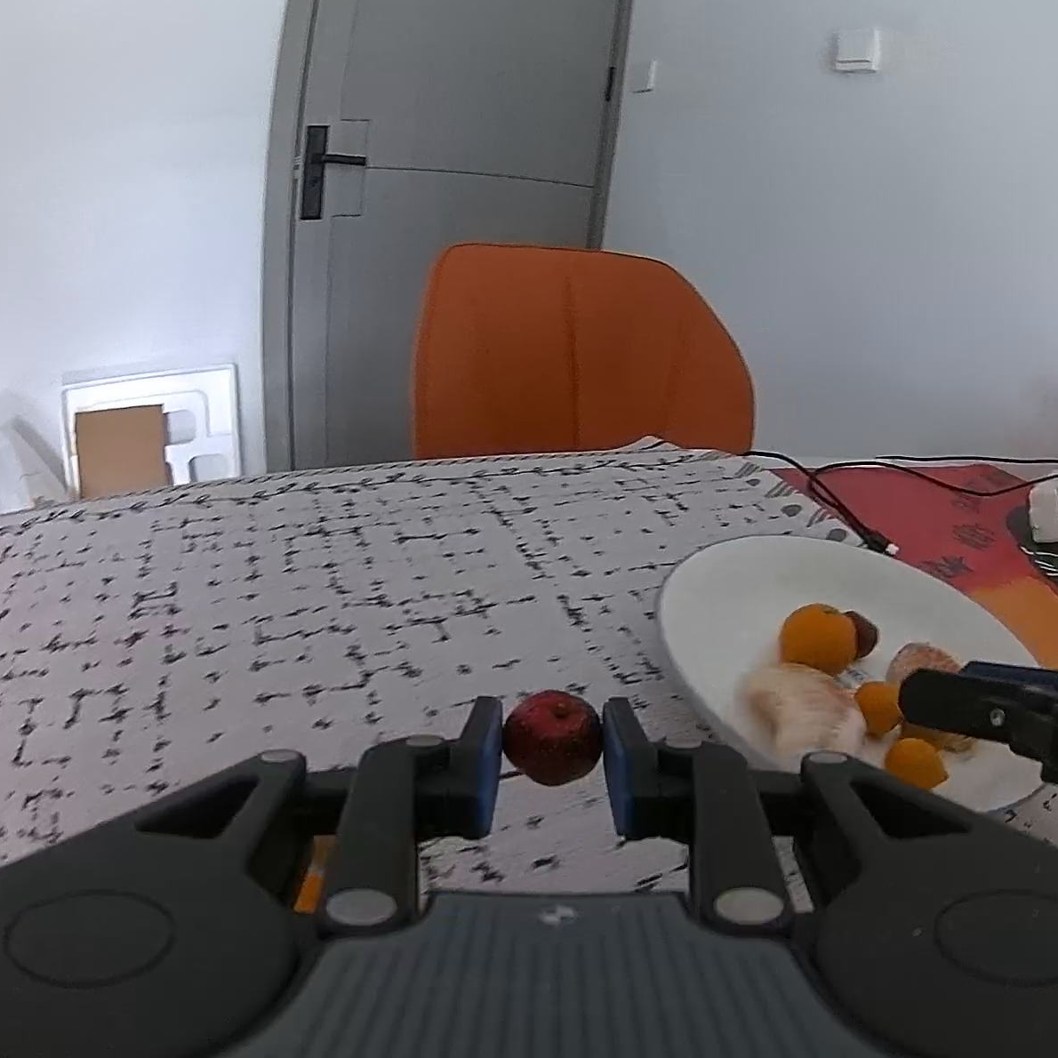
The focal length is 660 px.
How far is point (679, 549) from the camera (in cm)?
40.7
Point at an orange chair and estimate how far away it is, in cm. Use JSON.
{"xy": [577, 354], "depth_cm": 79.8}
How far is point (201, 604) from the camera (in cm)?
30.0
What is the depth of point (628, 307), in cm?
80.9
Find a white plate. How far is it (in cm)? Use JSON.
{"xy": [706, 612], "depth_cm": 30.8}
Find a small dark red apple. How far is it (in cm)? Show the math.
Position in the image: (552, 736)
Edges: (552, 690), (552, 787)
Size in pixels = 787 - 690 = 97 px
Actual size ≈ 2.0 cm
Depth = focal length * actual size / size in pixels = 660 * 2.0 / 97 = 13.6 cm
